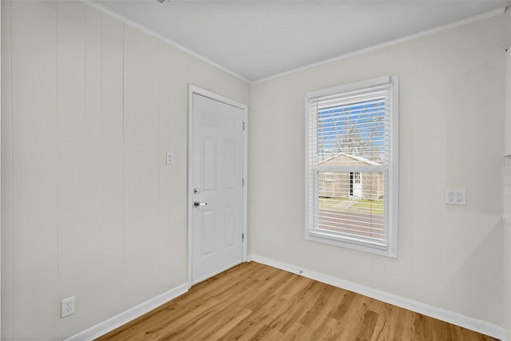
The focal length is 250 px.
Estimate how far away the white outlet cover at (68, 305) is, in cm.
171.5
